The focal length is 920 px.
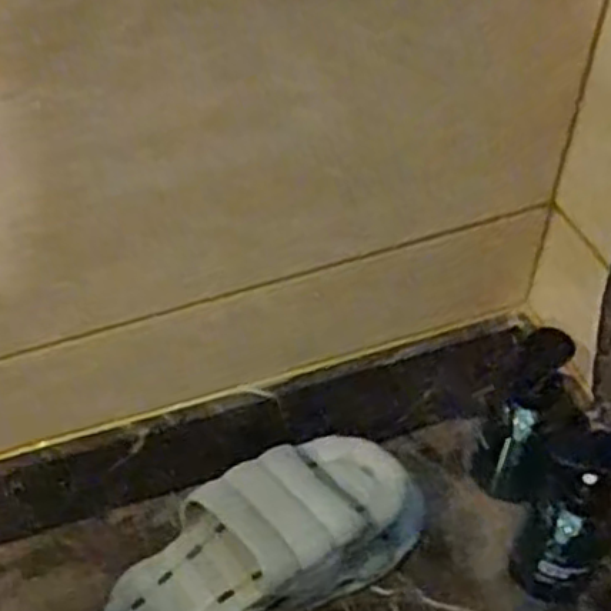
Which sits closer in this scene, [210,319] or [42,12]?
[42,12]

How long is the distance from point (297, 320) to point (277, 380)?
0.225 ft

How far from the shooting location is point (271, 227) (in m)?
0.694

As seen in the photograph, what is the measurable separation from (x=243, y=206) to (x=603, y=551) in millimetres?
388

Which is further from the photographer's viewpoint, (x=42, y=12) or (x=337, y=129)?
(x=337, y=129)

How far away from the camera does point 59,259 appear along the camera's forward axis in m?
0.644

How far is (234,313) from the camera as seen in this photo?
730 mm

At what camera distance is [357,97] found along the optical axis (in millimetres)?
643

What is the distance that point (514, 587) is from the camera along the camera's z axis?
2.559ft

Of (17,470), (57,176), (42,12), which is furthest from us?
(17,470)

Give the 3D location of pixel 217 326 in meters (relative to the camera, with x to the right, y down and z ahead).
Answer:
(-0.070, 0.017, 0.731)

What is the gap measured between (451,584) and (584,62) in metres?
0.422

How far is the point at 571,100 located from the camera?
2.353 ft

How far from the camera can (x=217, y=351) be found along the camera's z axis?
750 mm

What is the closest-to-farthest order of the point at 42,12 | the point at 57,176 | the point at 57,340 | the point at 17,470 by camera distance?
the point at 42,12
the point at 57,176
the point at 57,340
the point at 17,470

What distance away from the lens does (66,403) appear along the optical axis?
2.367ft

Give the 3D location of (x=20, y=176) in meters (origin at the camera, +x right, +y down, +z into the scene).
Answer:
(-0.186, -0.084, 0.600)

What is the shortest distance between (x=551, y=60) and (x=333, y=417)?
36.2cm

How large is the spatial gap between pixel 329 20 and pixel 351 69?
0.135ft

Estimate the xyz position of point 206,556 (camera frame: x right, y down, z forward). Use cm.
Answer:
(-7.8, 19.7, 71.0)

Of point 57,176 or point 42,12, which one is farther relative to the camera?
point 57,176

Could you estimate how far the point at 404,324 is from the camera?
0.820m

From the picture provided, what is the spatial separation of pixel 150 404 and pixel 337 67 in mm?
310
